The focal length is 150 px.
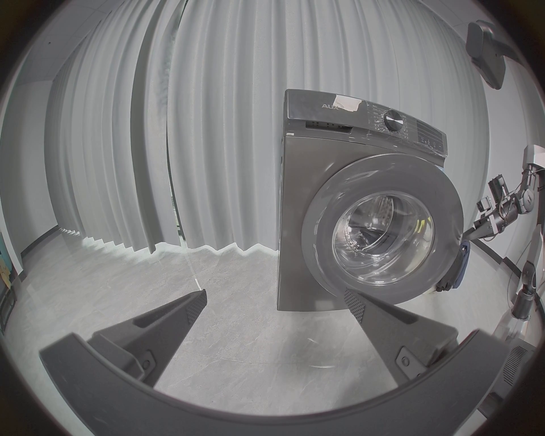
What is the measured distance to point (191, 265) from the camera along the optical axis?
0.903 m

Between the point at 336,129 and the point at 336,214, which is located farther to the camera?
the point at 336,214

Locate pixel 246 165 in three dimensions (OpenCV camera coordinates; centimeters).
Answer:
(-15.5, -31.4, 85.1)

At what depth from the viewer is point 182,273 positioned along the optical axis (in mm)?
829

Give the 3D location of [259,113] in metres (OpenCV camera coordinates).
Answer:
(-0.072, -0.587, 0.732)

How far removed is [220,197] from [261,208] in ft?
0.943

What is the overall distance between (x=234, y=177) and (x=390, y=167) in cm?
78.0

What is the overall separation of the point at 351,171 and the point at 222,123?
2.636 feet

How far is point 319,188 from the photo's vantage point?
388mm

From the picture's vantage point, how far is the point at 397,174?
33.4cm

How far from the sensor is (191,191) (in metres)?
0.918

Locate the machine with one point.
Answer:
(364, 209)

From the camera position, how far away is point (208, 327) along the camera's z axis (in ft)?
1.762

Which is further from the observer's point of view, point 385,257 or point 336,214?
point 385,257

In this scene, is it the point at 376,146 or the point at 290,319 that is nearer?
the point at 376,146

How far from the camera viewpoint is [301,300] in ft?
1.901

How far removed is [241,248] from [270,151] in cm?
68.2

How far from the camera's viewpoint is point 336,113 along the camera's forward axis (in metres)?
0.299
